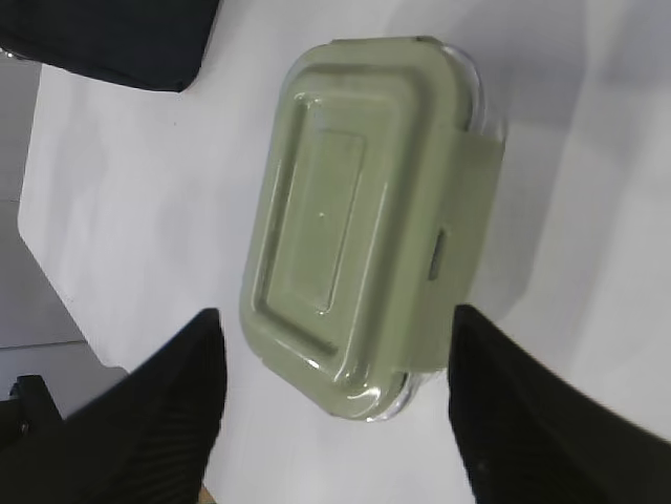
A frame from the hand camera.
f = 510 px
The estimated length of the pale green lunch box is 5.6 inches.
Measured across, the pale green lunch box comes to 4.0 inches.
